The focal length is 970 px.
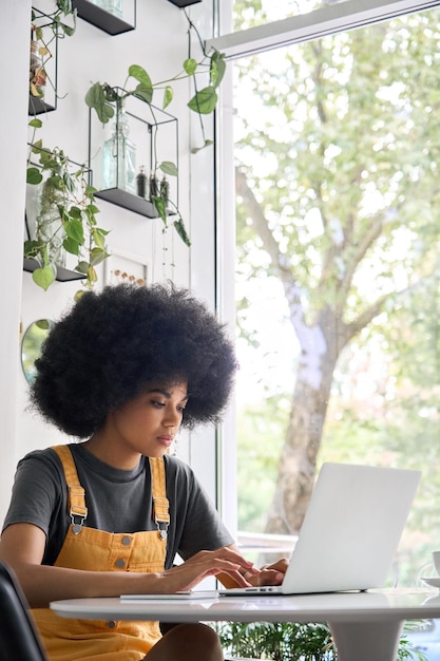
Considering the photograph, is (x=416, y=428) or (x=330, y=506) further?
(x=416, y=428)

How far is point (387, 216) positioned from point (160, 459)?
70.5 inches

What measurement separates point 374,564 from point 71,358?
992mm

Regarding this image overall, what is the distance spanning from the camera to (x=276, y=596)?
161 cm

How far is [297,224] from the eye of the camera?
13.2 feet

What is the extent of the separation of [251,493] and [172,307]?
1.73 m

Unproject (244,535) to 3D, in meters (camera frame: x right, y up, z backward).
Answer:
(0.10, -0.85, -3.99)

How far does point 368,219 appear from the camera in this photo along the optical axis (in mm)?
3877

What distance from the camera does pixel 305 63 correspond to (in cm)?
407

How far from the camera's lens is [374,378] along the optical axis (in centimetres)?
378

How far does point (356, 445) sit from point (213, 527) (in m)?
1.49

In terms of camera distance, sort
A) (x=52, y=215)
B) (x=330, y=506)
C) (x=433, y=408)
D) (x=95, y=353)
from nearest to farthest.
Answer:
(x=330, y=506)
(x=95, y=353)
(x=52, y=215)
(x=433, y=408)

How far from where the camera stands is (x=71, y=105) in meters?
3.40

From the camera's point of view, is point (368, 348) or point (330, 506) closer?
point (330, 506)

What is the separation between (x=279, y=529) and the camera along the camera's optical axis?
12.9ft

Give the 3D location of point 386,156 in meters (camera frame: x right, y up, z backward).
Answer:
(0.66, 0.69, -3.85)

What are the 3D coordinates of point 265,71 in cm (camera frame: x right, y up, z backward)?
(20, 111, -416)

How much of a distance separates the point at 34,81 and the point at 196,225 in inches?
46.0

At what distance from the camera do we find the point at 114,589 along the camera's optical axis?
1.72 metres

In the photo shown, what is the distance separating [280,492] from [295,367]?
0.51m

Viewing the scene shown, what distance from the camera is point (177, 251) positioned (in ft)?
12.8

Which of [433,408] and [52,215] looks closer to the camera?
[52,215]

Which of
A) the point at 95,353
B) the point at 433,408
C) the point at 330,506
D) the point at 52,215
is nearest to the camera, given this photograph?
the point at 330,506
